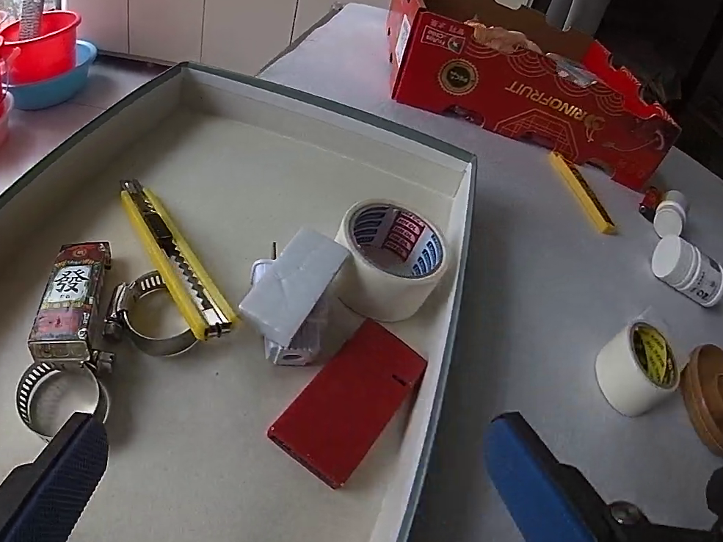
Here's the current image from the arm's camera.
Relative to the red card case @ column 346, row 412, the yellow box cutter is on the left in the image.
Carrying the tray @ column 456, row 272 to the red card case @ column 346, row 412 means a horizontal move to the left in the frame.
